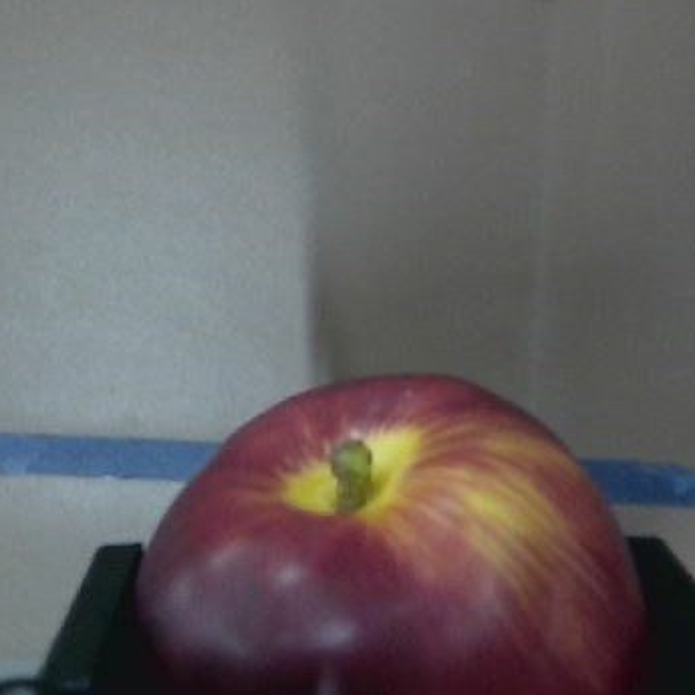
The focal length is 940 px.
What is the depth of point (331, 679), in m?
0.121
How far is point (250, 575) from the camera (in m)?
0.128
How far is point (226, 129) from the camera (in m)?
0.191
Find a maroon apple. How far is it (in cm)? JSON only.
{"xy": [389, 552], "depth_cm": 12.6}
